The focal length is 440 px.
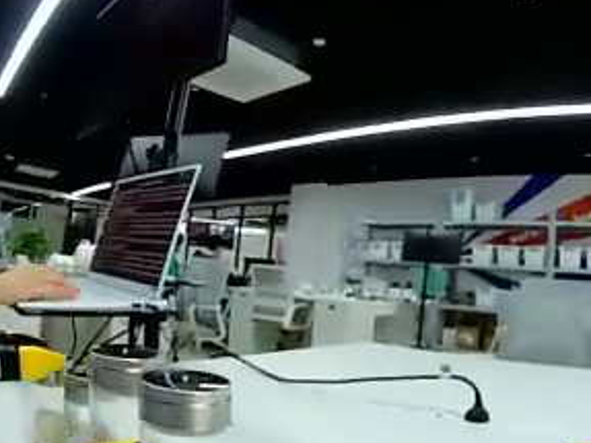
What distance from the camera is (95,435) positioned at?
0.257 m

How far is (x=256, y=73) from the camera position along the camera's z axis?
341.6 cm

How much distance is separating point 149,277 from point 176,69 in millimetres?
359

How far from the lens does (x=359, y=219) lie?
598.0 cm

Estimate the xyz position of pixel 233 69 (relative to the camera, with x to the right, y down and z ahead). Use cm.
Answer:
(-52.3, -123.4, 335.7)

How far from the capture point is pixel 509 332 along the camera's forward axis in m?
1.517

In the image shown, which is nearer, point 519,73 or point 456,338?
point 519,73

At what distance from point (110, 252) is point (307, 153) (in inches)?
194.69

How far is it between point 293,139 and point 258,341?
84.56 inches

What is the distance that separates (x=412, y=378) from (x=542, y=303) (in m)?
0.938

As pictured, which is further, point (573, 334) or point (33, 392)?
point (573, 334)

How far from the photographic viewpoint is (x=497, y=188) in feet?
16.929

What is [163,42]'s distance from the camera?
0.740m

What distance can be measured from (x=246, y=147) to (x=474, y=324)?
3.504m

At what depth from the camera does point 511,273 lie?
4787 millimetres

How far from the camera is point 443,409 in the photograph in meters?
0.591

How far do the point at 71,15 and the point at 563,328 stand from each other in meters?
3.642

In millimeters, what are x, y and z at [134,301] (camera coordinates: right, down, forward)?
(-262, 124, 660)

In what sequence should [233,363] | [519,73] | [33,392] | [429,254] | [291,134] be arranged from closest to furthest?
[33,392], [233,363], [519,73], [429,254], [291,134]

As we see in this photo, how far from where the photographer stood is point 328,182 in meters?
6.322

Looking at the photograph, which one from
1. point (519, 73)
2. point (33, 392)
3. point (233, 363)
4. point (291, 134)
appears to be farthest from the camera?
point (291, 134)

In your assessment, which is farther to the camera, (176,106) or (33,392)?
(176,106)

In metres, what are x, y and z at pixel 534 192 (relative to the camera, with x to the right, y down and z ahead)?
(2.947, -0.405, 4.815)
